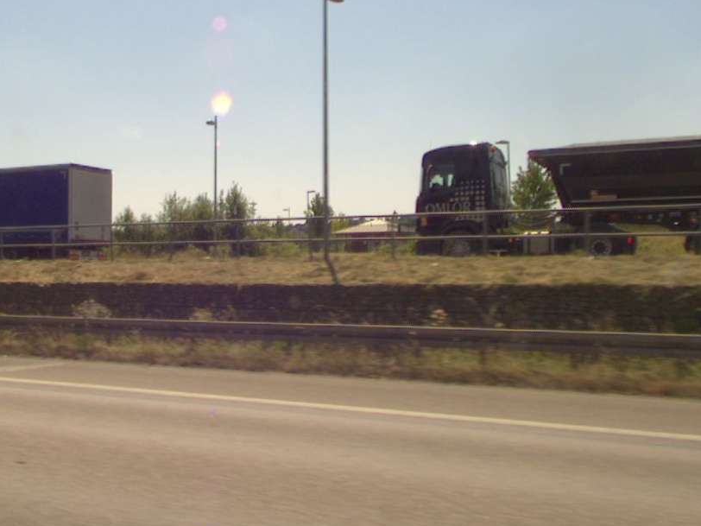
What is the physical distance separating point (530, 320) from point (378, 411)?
20.9 feet

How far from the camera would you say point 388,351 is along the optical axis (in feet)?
55.1

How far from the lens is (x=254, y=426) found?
348 inches

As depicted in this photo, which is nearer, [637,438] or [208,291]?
[637,438]

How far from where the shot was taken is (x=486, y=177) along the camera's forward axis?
970 inches

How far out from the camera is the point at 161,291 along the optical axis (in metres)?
18.8

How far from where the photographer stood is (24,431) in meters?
8.15

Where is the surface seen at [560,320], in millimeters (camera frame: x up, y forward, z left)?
(-966, 15636, -3582)

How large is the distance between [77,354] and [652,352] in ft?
32.5

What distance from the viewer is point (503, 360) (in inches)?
529

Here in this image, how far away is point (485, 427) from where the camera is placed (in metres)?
9.28

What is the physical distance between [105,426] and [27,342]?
9018 millimetres

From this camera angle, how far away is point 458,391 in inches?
480

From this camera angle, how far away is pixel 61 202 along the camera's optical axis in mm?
31528

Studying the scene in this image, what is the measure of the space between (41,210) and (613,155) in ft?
67.8

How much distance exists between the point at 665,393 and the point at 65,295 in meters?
13.7

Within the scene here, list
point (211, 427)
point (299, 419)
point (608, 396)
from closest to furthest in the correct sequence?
point (211, 427)
point (299, 419)
point (608, 396)

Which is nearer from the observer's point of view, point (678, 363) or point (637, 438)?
point (637, 438)

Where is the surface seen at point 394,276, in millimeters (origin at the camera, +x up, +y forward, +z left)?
(-271, 17447, -821)

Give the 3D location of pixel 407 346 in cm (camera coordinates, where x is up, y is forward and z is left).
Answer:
(-127, 1367, -86)

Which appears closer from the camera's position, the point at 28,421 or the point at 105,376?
the point at 28,421

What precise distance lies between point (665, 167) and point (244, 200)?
34.7 m

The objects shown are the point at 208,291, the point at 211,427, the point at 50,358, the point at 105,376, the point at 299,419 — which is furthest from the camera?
the point at 208,291
